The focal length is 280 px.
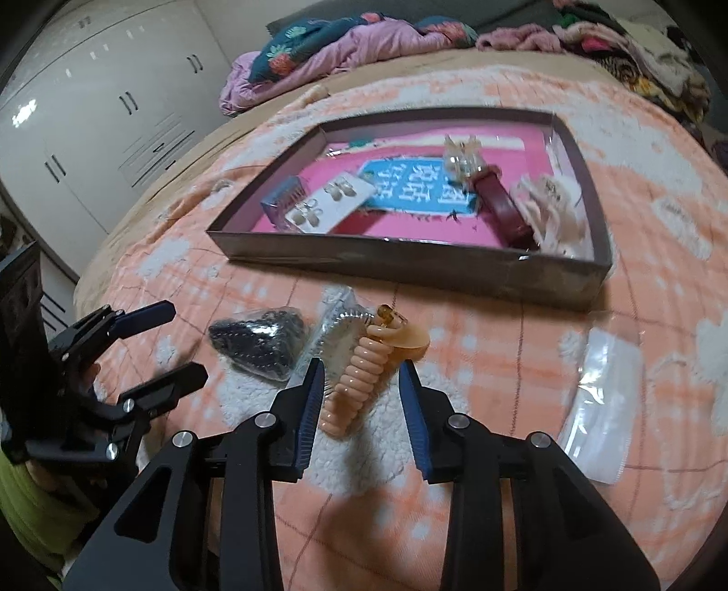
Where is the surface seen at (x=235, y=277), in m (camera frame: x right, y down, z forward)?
(-0.113, -0.019, 0.231)

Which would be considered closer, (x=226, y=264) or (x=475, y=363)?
(x=475, y=363)

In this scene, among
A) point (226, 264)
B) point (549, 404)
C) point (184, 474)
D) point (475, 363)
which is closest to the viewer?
point (184, 474)

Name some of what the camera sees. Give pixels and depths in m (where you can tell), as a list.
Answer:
- empty clear plastic bag (601, 400)
- earring card (328, 200): 0.202 m
- peach coil hair tie (360, 368)
- brown box (410, 268): 0.154 m
- red-strapped watch (498, 200): 0.142 m

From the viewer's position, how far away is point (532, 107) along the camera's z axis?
0.29 metres

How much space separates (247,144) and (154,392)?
633mm

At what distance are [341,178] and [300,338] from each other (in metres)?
0.13

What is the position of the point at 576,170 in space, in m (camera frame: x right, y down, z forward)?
(0.165, -0.098, 0.149)

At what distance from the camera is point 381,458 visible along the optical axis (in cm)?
12.1

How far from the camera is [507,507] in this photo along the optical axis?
0.279 feet

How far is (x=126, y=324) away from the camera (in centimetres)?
15.3

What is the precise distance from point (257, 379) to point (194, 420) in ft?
0.22

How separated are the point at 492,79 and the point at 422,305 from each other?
1.954ft

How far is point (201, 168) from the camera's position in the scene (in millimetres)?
628

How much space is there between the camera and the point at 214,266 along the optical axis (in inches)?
9.96

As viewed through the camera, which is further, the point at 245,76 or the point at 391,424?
the point at 245,76

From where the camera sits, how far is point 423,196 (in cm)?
21.2

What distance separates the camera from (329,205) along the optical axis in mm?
200
